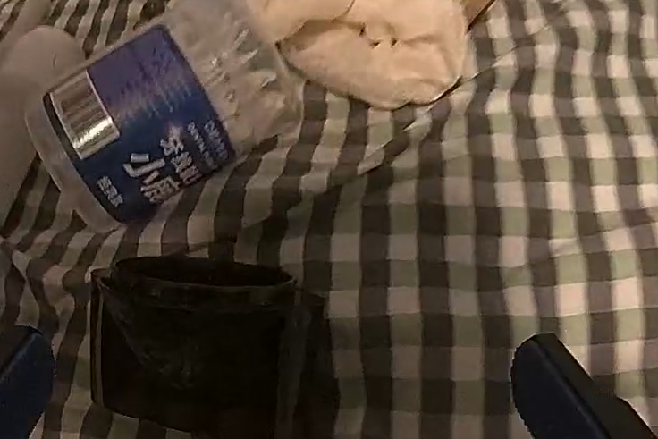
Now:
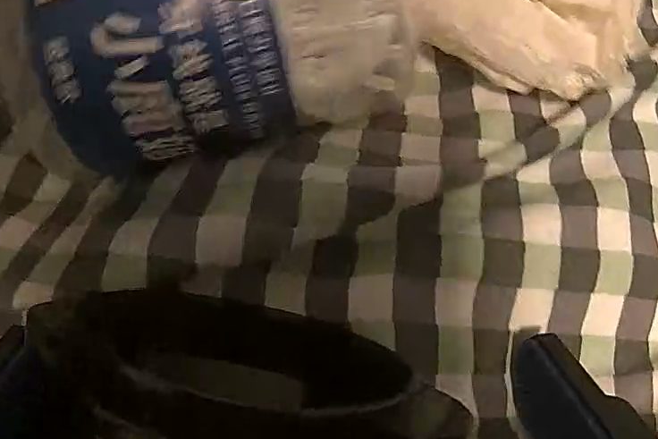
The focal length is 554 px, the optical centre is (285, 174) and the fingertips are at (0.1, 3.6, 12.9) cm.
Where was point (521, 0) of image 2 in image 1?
[381, 46]
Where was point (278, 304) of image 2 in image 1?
[242, 259]
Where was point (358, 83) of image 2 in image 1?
[268, 125]
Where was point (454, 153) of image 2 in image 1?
[348, 156]
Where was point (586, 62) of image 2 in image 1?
[431, 79]
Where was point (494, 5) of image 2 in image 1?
[362, 54]
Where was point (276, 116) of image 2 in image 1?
[225, 153]
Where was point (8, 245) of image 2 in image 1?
[77, 246]
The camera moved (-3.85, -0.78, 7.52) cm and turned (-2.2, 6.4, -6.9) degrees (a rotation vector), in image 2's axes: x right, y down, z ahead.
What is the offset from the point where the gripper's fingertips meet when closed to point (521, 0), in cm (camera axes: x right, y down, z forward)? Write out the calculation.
In image 1: (381, 46)
Lens distortion: too large to triangulate
Depth ≈ 12.2 cm
Right of the camera ≈ 5.8 cm
Down from the camera ≈ -4.3 cm
Offset = (right, down, depth) − fingertips = (5.8, -4.3, 12.2) − (0.1, 3.6, 12.9) = (5.7, -7.9, -0.7) cm
Between the fingers? no
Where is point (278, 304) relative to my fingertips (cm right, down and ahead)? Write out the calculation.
In image 1: (242, 259)
Lens distortion: small
Corrected for the turn = (242, 259) rotated by (2.2, -6.4, 6.9) degrees = (171, 229)
Shift in x = 171 − 278 = -107 px
Pixels from centre = 171 − 285 = -114 px
Depth = (focal length × move right − pixels from centre × move ahead) / shift = (554 × (-3.85) − (-114) × 7.52) / (-107) = (-2132.9 − (-857.28)) / (-107) = -1275.62 / (-107) = 11.9 cm
Right of the camera = (x − centre x) × depth / focal length = (278 − 285) × 11.9 / 554 = -0.2 cm
Down from the camera = (y − centre y) × depth / focal length = (304 − 174) × 11.9 / 554 = 2.8 cm
Offset = (right, down, depth) − fingertips = (-0.2, 2.8, 11.9) − (0.1, 3.6, 12.9) = (-0.3, -0.8, -1.0) cm
Between the fingers? maybe
